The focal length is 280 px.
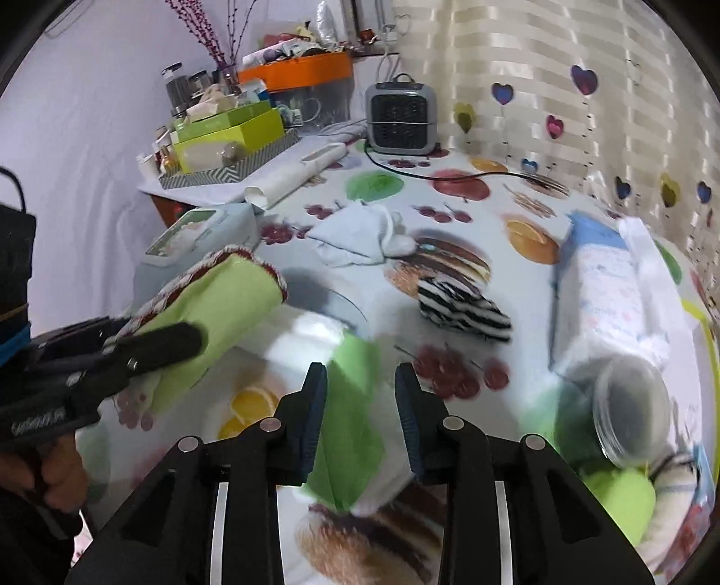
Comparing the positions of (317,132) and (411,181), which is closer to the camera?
(411,181)

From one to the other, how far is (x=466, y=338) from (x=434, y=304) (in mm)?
38

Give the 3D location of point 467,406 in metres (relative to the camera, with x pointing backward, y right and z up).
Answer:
(-0.163, 0.072, -0.069)

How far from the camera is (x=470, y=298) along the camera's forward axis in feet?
0.586

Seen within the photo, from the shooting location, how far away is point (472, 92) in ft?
1.306

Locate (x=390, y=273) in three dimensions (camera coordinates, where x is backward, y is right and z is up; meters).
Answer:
(-0.247, 0.029, 0.025)

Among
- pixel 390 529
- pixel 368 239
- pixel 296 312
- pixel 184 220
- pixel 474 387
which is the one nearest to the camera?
pixel 390 529

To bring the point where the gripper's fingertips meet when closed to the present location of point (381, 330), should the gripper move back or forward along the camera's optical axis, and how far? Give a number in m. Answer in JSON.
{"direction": "forward", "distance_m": 0.081}

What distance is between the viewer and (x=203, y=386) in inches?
7.59

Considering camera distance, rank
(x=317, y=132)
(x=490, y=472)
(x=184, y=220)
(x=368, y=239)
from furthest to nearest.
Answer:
(x=317, y=132) → (x=184, y=220) → (x=368, y=239) → (x=490, y=472)

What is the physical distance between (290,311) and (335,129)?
1.953 ft

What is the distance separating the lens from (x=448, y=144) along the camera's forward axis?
1.714ft

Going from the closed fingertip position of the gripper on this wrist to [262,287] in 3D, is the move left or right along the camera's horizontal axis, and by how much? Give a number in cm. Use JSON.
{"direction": "left", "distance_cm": 5.6}

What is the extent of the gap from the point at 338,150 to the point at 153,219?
2.843 ft

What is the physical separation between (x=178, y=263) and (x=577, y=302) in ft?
1.024

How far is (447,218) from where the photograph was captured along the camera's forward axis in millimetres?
296

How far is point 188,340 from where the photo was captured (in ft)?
0.377

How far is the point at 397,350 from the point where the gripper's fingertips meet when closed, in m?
0.074

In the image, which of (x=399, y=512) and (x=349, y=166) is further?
(x=349, y=166)

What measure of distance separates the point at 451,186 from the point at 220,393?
14.38 inches

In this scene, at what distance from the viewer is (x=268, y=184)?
33.4 centimetres

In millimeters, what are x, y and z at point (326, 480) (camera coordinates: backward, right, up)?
(-105, -14, -80)

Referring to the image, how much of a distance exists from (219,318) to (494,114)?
1.894 feet

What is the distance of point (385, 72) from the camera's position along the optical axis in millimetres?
493

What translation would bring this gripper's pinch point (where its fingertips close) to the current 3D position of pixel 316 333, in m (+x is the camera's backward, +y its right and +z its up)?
(-0.060, -0.030, 0.015)

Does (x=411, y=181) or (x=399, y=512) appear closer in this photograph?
(x=399, y=512)

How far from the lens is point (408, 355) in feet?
0.635
